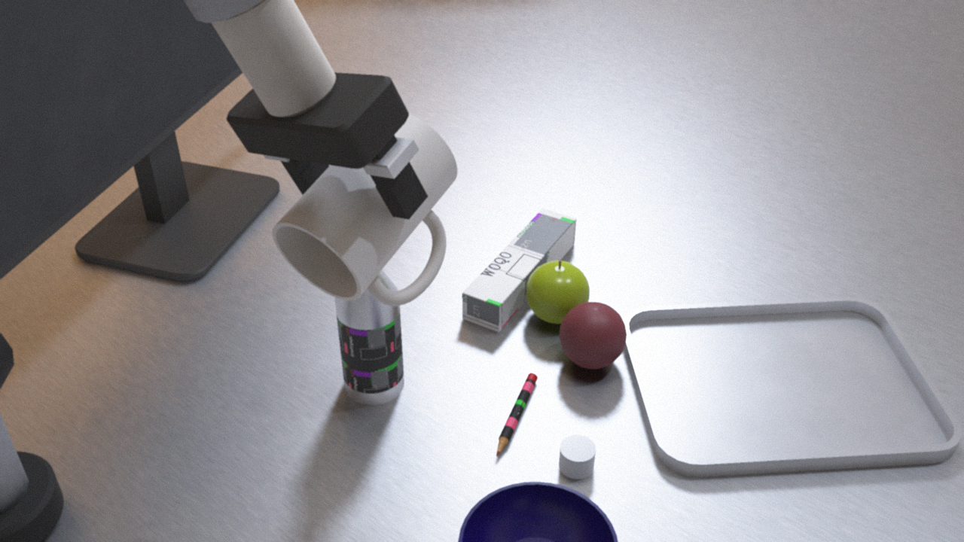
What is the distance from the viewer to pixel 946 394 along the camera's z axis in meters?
0.938

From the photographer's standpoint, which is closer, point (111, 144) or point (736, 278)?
point (111, 144)

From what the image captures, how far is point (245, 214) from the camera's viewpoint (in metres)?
1.162

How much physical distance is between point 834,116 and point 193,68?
0.889m

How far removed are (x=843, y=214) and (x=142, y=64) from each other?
0.841 m

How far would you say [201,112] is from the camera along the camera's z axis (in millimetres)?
1391

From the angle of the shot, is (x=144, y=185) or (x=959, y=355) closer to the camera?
(x=959, y=355)

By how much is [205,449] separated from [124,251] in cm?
33.2

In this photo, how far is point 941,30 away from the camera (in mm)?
1641

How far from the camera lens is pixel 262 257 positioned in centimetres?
111.1

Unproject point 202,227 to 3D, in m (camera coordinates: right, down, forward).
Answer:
(-0.332, -0.051, 1.140)

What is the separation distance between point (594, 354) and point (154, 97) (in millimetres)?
560

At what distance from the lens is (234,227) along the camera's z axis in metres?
1.140

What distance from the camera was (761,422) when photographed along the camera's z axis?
902 millimetres

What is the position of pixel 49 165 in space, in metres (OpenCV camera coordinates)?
(-0.414, -0.101, 0.920)

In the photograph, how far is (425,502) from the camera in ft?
2.718

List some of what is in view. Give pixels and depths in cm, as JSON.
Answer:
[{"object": "bottle", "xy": [370, 347], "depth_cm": 87.7}, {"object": "box", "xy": [517, 269], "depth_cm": 103.5}]

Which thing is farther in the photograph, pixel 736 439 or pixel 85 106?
pixel 85 106
